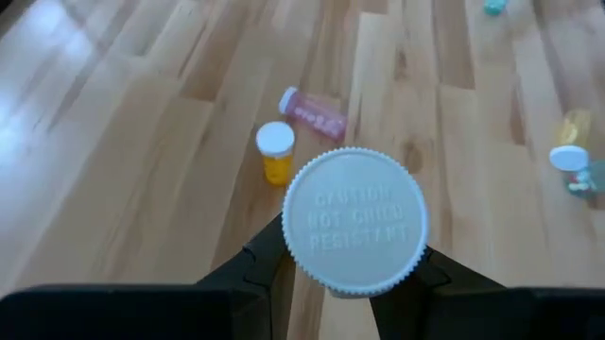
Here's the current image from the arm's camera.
Farther one, the pink bottle at (319, 116) or the orange-yellow bottle at (276, 133)? Answer in a sentence.
That's the pink bottle.
Measure the width of the orange-yellow bottle at (276, 133) from the image. Round it. Answer in a sentence.
I'd put it at 2 cm.
how far between the orange-yellow bottle at (276, 133) and the white cap at (355, 216)
Round it. Tell me briefly.
~17 cm
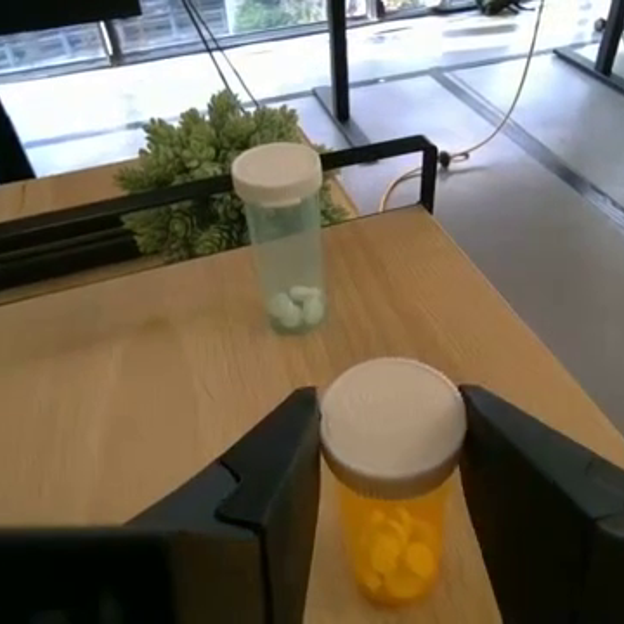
Farther one, the yellow-orange bottle at (390, 404) or the white cap at (274, 170)? Answer in a sentence.
That's the white cap.
how far between the white cap at (274, 170) and the yellow-orange bottle at (390, 404)
Round it. Tell me briefly.
~9 cm
